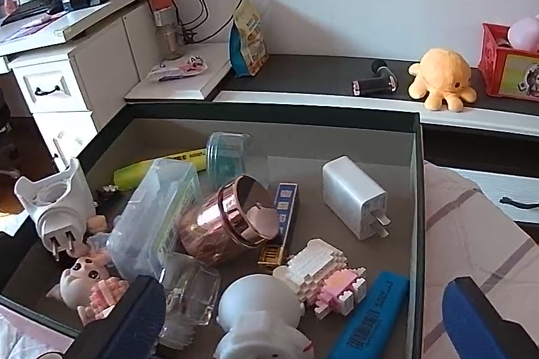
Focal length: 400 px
For the white charger @ (353, 193) to get to the box @ (531, 75), it must be dragged across the image to the right.
toward the box @ (531, 75), the camera-relative depth direction for the white charger @ (353, 193): farther
The white charger @ (353, 193) is the target; the vertical direction the box @ (531, 75) needs to travel in the image is down.
